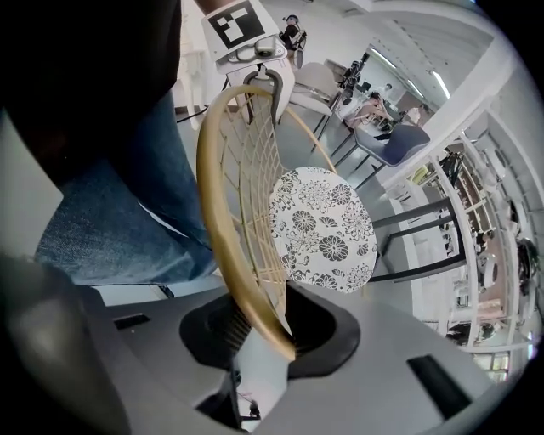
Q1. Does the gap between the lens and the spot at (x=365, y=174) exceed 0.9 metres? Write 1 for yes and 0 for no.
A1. 1

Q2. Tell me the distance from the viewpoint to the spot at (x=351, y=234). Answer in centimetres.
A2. The camera is 39.4 centimetres from the spot at (x=351, y=234).

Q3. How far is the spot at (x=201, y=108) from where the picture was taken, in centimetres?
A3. I'd estimate 111.0 centimetres.

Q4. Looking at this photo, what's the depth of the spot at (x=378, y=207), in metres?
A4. The spot at (x=378, y=207) sits about 1.164 metres away.

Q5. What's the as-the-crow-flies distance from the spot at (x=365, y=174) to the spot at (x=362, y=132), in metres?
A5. Approximately 0.580 metres.

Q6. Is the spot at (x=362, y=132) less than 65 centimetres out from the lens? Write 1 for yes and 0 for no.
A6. 0

